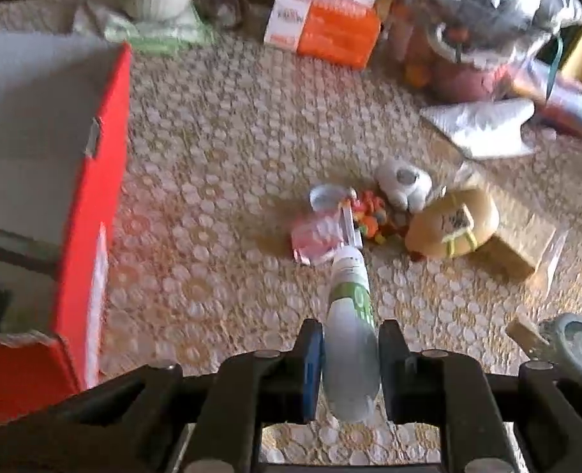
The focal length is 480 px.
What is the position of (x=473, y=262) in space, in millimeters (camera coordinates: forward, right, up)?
(380, 152, -23)

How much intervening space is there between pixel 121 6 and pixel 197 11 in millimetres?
103

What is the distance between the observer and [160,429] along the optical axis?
0.08 meters

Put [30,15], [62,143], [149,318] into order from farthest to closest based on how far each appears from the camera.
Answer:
[30,15] → [62,143] → [149,318]

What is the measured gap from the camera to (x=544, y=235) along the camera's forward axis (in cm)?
39.3

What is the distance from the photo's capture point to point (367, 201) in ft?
1.19

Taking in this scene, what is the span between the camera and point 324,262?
1.116 feet

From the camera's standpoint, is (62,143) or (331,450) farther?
(62,143)

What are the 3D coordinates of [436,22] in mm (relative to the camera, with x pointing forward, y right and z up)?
(525, 173, 263)

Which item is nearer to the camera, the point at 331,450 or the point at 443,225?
the point at 331,450

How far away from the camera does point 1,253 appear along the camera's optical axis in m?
0.27

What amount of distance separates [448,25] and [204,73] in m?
0.30

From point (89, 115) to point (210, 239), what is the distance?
0.12 m

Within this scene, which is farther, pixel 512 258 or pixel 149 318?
pixel 512 258

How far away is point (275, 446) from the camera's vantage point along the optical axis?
0.797ft

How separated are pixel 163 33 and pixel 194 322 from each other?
1.158 feet

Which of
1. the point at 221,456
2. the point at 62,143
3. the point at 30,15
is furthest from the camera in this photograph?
the point at 30,15

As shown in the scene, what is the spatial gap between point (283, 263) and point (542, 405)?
0.868ft

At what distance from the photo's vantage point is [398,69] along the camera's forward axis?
59.2 cm

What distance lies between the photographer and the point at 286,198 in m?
0.38

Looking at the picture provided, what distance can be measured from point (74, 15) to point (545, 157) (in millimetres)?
615

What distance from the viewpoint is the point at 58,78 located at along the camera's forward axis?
11.11 inches

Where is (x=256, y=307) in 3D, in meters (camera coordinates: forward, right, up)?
(0.303, -0.023, -0.045)
